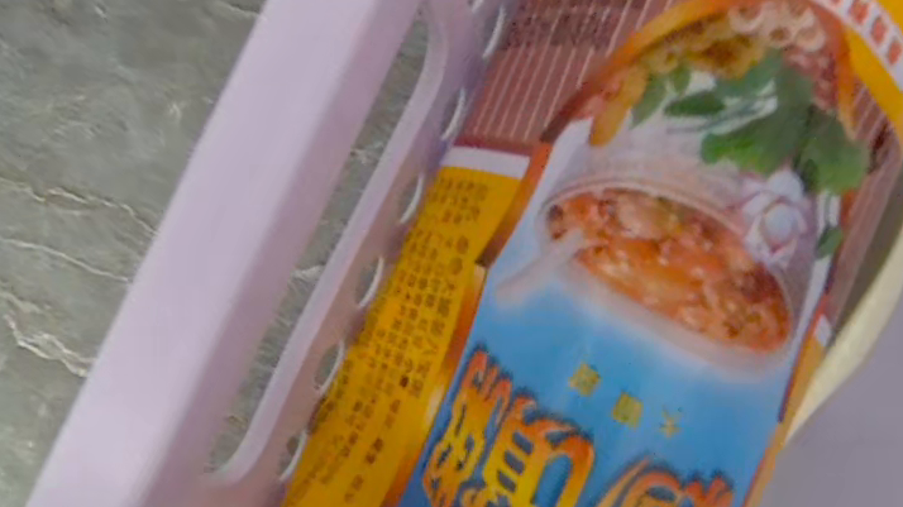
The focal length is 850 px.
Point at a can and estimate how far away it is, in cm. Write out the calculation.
Location: (641, 283)
Edge pixels: (385, 286), (767, 476)
Apparent span = sqrt((767 - 385)^2 + (476 - 286)^2) = 427 px
True span ≈ 5.9 cm
Depth = focal length * true span / apparent span = 850 * 5.9 / 427 = 11.7 cm
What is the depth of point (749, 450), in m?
0.116
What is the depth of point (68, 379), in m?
0.181
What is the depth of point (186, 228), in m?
0.088
